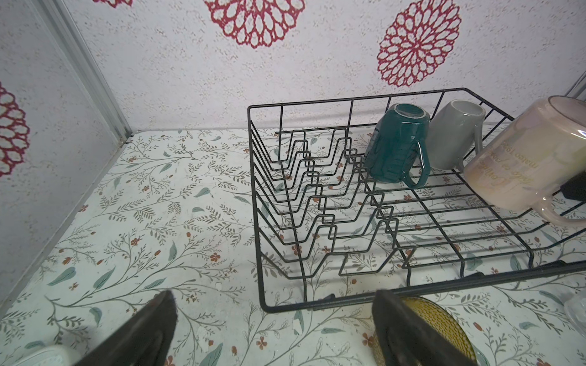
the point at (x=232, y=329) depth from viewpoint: 0.254 metres
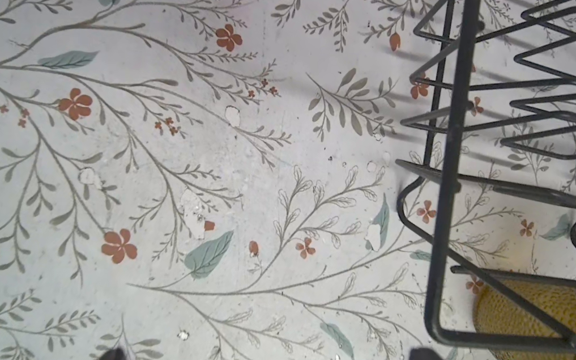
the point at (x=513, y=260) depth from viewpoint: 0.267 metres
